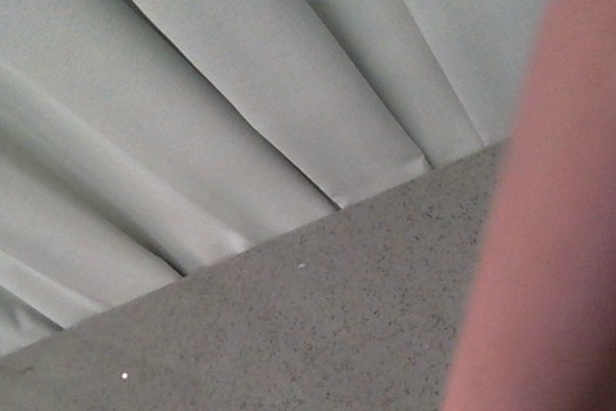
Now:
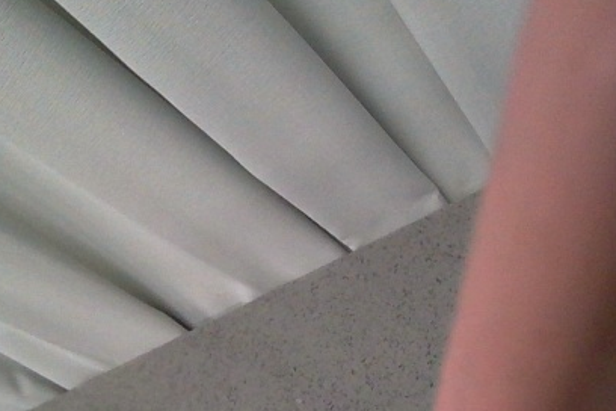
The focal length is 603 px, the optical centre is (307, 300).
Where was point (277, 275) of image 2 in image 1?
[269, 227]
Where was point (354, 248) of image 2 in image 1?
[342, 206]
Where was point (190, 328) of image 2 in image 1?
[185, 274]
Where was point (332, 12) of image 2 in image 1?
out of view
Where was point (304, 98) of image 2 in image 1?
[304, 58]
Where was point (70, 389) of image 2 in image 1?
[66, 327]
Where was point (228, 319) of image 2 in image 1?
[221, 267]
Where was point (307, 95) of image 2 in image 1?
[307, 55]
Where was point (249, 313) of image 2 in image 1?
[241, 262]
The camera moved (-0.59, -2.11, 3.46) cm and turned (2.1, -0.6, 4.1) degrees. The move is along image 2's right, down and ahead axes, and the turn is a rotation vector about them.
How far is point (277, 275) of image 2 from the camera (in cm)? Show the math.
Same point in image 1: (269, 227)
Lens distortion: small
With the camera's turn undone = (269, 227) rotated by (-2.1, 0.6, -4.1) degrees = (271, 252)
Disparity in y = 252 - 275 = -23 px
Pixels from centre = 252 - 300 = -48 px
Depth = (focal length · move down - pixels from centre · move ahead) / disparity = (603 · (-2.11) - (-48) · 3.46) / (-23) = (-1272.33 - (-166.08)) / (-23) = -1106.25 / (-23) = 48.1 cm
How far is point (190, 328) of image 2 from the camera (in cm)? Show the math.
Same point in image 1: (185, 274)
Lens distortion: small
With the camera's turn undone = (185, 274) rotated by (-2.1, 0.6, -4.1) degrees = (191, 305)
Disparity in y = 305 - 328 = -23 px
Pixels from centre = 305 - 300 = 5 px
Depth = (focal length · move down - pixels from centre · move ahead) / disparity = (603 · (-2.11) - 5 · 3.46) / (-23) = (-1272.33 - 17.3) / (-23) = -1289.63 / (-23) = 56.1 cm
